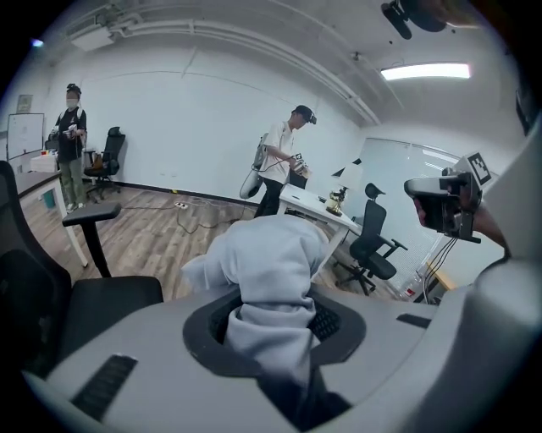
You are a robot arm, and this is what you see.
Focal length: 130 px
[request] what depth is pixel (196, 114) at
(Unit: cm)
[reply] About 155.1 cm
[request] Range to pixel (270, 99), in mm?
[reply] About 1737 mm
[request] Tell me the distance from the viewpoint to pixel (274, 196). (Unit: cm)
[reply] About 135.2 cm
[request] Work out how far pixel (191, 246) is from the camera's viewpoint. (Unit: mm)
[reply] About 1145 mm
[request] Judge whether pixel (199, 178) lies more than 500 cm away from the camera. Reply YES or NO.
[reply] NO
